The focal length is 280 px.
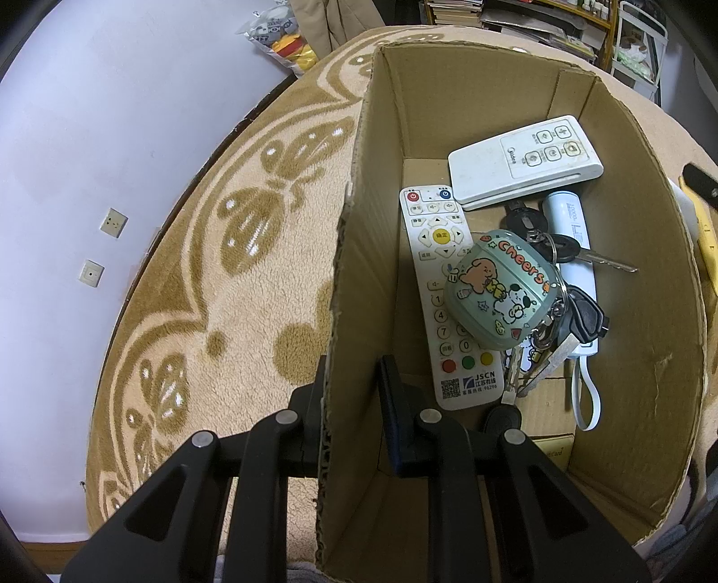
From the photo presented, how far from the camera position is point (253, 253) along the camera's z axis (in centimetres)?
23.1

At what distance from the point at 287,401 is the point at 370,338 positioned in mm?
106

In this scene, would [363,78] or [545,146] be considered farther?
[363,78]

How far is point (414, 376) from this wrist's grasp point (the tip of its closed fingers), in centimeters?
4.7

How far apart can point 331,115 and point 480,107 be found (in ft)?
0.61

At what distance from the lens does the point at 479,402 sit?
13.2 centimetres

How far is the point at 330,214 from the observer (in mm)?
218

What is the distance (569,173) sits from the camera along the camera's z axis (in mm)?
116

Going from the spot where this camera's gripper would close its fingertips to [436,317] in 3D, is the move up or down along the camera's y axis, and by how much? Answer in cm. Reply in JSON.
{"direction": "up", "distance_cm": 2.1}

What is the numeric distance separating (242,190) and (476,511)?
1.019 ft

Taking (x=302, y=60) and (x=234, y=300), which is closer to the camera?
(x=234, y=300)

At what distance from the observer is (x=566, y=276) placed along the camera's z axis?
0.429ft

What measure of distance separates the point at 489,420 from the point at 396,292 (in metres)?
0.10

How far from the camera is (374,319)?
11.3cm

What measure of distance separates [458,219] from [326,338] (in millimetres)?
117

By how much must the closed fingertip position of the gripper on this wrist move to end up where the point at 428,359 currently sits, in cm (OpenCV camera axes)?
(4.4, 0.5, 2.7)

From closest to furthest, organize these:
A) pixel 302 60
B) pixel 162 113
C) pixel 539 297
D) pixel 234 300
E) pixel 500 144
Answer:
pixel 539 297
pixel 500 144
pixel 234 300
pixel 162 113
pixel 302 60

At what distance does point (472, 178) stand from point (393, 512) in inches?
8.68

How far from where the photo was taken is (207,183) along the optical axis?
0.29 meters

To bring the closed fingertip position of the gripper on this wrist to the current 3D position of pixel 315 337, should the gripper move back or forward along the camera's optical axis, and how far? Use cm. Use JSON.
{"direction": "forward", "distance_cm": 5.7}

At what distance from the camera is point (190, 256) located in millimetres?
261

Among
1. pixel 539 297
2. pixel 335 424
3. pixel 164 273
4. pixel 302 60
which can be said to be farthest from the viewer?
pixel 302 60

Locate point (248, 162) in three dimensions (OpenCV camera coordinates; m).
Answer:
(-0.124, -0.152, 0.280)

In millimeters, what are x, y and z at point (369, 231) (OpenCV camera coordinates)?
(5, -23, 99)

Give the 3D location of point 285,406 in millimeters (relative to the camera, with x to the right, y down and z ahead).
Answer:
(-49, 79, 177)

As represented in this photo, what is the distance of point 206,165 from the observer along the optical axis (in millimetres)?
881
